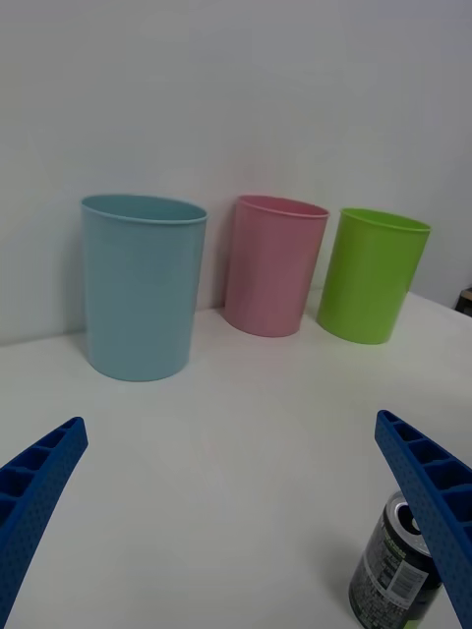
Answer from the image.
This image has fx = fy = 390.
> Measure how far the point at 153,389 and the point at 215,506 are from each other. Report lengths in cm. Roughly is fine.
approx 19cm
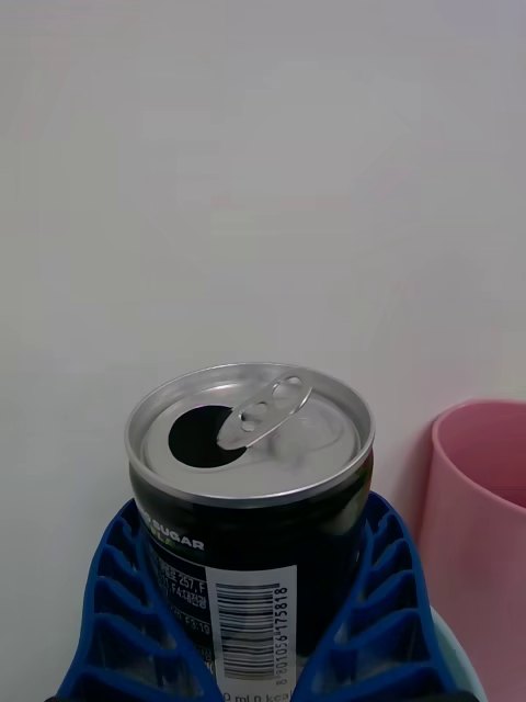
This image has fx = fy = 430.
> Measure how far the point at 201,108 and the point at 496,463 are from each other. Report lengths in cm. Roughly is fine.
approx 41cm
